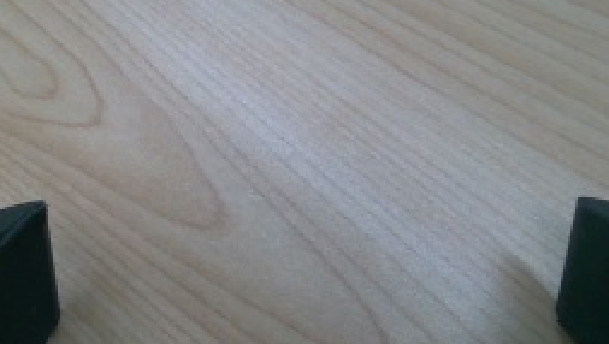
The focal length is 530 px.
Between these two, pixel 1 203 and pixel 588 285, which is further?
pixel 1 203

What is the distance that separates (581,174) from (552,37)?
0.038m

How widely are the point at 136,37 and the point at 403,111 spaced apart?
0.065m

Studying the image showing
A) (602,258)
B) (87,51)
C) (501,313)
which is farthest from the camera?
(87,51)

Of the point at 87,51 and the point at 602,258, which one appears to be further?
the point at 87,51

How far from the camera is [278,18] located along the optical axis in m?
0.130

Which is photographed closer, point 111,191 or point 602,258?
point 602,258

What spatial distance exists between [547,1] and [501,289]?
7.9 centimetres

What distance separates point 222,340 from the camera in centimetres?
9.3

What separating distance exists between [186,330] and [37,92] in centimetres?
6.5

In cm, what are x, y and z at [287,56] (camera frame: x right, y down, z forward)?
(-0.4, -2.7, 12.4)

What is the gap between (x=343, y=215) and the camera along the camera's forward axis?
0.350ft

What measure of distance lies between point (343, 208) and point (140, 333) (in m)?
0.046

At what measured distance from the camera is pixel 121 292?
9.6 centimetres

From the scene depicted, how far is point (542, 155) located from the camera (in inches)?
4.61

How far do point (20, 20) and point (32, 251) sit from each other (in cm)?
7.7

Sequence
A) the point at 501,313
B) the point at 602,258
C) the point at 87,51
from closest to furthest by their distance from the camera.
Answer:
1. the point at 602,258
2. the point at 501,313
3. the point at 87,51

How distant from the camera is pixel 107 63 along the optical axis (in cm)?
11.9

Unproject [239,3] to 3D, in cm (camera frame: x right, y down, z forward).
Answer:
(-1.7, -4.2, 13.1)

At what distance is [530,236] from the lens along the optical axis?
0.108 meters

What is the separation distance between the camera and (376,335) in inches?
3.79

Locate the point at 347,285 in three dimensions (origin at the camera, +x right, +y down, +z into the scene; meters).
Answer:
(0.008, 0.022, 0.100)

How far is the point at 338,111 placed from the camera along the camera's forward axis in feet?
0.388
